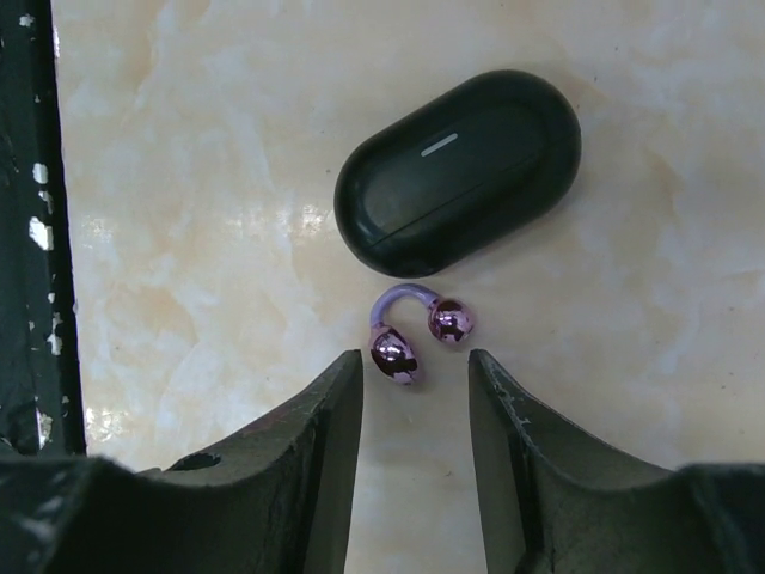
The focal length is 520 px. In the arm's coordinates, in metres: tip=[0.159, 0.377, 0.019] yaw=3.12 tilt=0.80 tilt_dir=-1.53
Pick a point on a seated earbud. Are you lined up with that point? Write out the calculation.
Seated earbud: pixel (452, 322)
Spot straight below the gripper: (416, 359)
Error right in the image ≈ 0.010 m
Error up in the image ≈ 0.011 m
Image right, in the arm's axes = (cos(yaw), sin(yaw)) = (cos(3.12), sin(3.12)) = (-1.000, 0.022)
Image up, in the arm's axes = (-sin(yaw), cos(yaw)) = (-0.022, -1.000)
Move = error right * image right + error up * image up = 0.010 * (-1.000, 0.022) + 0.011 * (-0.022, -1.000) = (-0.010, -0.011) m
Target = tip + move = (0.159, 0.377) + (-0.010, -0.011) = (0.149, 0.366) m
Length of the move = sqrt((-0.010)^2 + (-0.011)^2) = 0.015 m
Lined up (within 0.02 m)? 0.015 < 0.02, so yes
